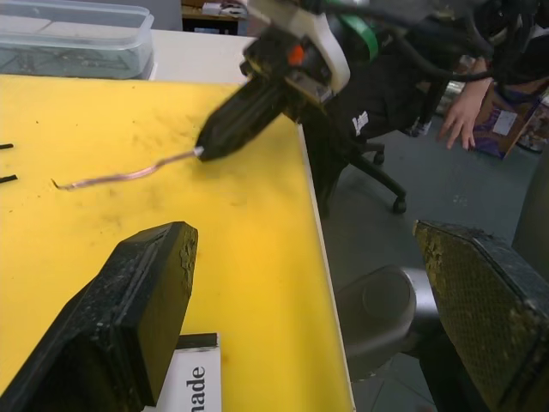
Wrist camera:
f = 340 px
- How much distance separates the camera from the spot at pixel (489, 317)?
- about 6.8 cm
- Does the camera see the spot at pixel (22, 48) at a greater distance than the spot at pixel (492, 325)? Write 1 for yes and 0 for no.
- 1
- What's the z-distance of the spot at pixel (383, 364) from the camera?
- about 38.0 cm
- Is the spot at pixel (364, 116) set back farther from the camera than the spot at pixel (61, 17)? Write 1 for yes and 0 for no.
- 1
